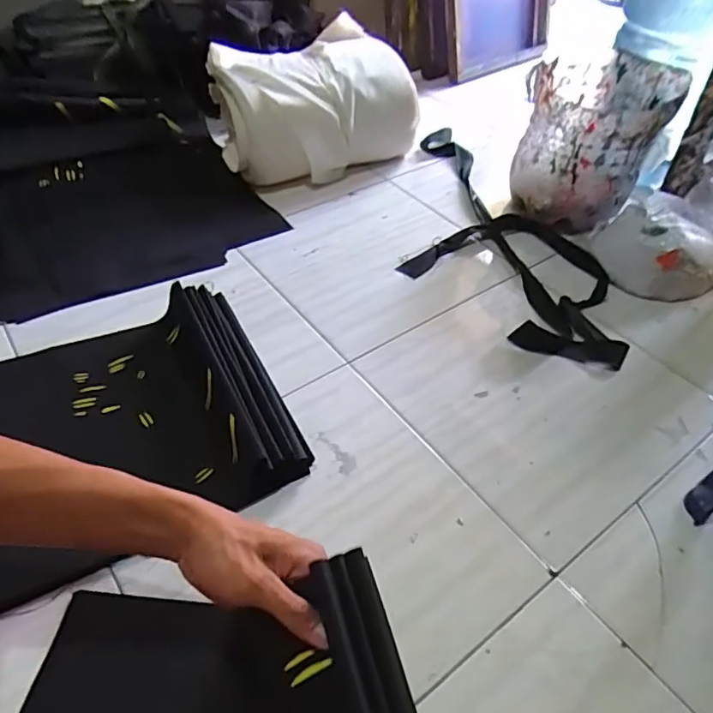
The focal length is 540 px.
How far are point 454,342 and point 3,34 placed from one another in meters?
1.272

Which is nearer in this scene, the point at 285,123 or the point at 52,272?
the point at 285,123

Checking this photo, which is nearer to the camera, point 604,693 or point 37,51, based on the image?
point 604,693

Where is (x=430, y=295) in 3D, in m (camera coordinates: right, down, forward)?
(0.123, -0.102, 0.898)

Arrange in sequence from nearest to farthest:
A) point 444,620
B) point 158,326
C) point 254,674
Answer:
point 254,674
point 444,620
point 158,326

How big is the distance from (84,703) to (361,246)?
0.749m

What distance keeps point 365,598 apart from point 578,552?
0.351 meters

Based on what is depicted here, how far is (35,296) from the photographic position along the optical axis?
3.009 feet

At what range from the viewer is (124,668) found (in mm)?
503

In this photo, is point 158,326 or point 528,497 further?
point 158,326

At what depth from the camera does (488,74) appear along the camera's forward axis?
4.805 feet

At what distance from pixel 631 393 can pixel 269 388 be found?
509mm

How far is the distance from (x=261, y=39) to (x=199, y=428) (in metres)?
0.855

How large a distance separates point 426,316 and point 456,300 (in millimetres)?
66

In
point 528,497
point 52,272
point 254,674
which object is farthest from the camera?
point 52,272

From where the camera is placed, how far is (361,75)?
3.300 ft

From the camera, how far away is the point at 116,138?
3.283ft

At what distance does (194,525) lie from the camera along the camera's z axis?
0.378 metres

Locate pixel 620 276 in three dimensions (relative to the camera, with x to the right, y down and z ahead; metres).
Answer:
(0.438, -0.133, 0.898)

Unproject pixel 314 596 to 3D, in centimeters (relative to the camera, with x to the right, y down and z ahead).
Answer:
(-2.9, 16.8, 37.8)

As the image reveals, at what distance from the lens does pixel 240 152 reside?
3.416 feet

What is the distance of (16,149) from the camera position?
966 millimetres

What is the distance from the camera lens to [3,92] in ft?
3.247
